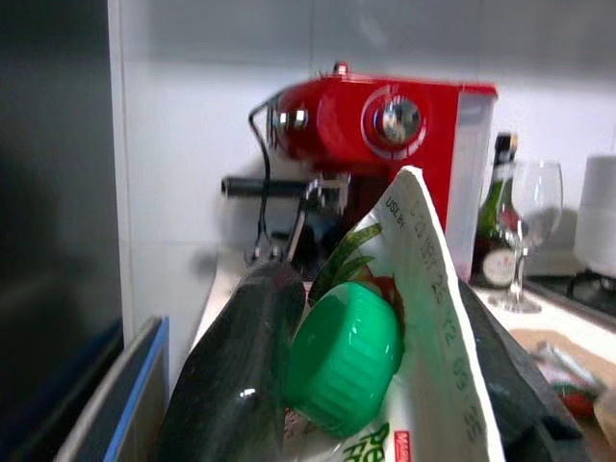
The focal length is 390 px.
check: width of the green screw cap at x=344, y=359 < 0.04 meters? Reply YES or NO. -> YES
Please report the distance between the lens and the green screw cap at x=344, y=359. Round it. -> 3 inches
